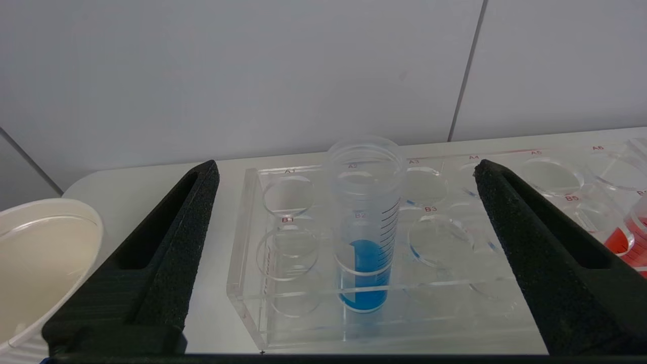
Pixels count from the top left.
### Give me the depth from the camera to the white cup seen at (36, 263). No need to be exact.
0.17 m

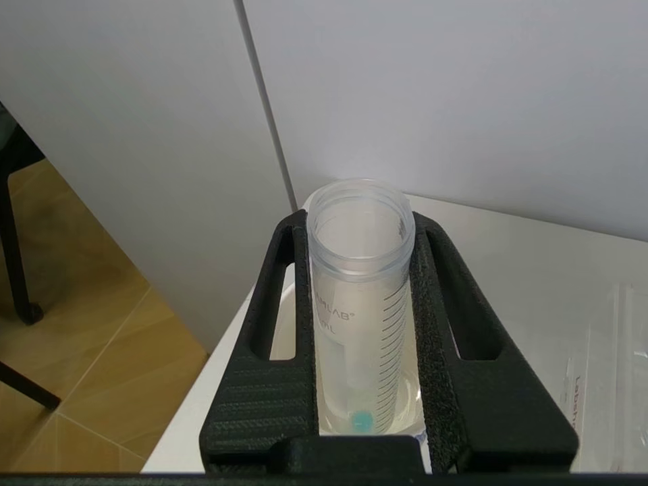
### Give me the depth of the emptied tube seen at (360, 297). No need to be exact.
0.12 m

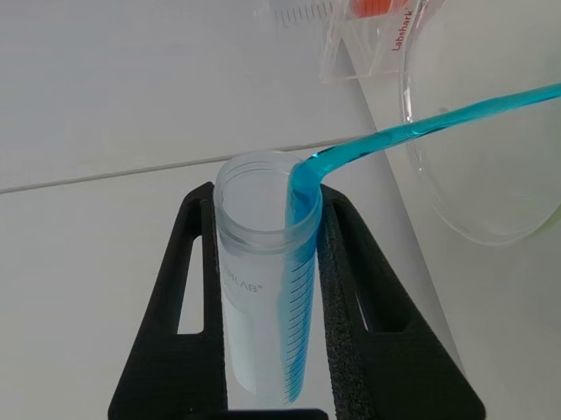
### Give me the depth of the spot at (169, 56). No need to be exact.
0.49 m

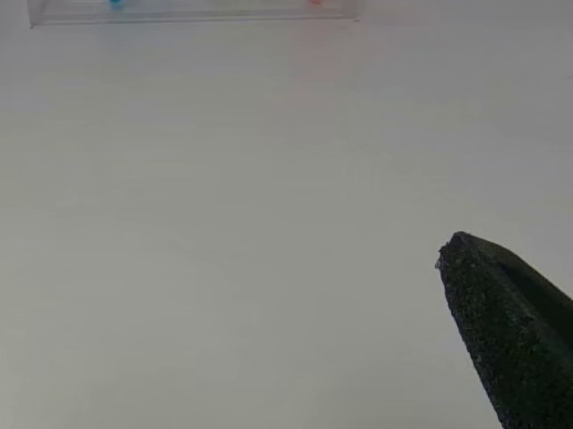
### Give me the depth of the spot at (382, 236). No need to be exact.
0.34 m

